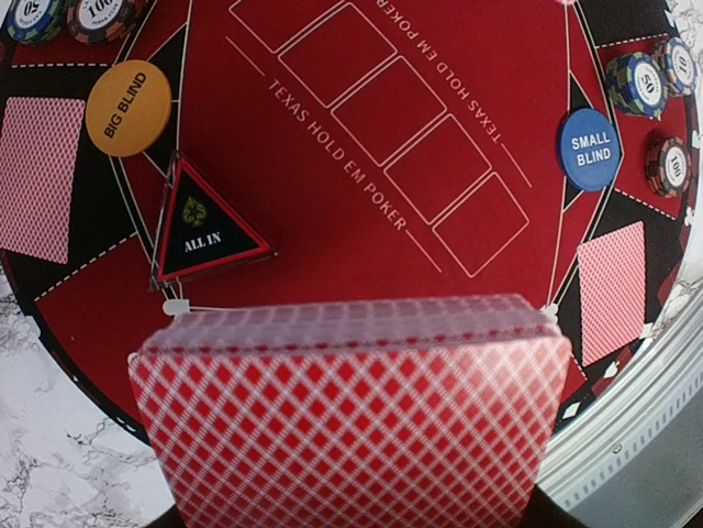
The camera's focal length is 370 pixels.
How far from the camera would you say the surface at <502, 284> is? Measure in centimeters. It's roughly 19.3 cm from the lens.
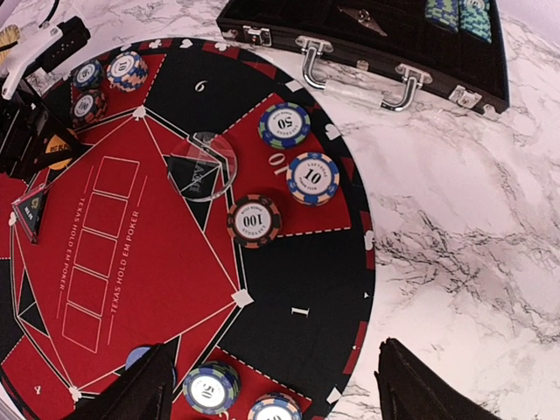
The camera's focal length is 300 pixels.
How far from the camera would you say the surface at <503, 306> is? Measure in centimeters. It's roughly 20.6 cm from the lens.
